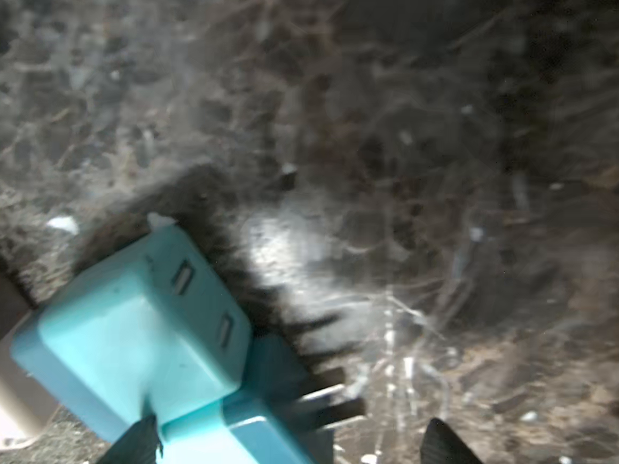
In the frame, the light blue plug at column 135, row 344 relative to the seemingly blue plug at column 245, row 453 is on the left.
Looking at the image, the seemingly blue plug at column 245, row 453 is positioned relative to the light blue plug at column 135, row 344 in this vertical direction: down.
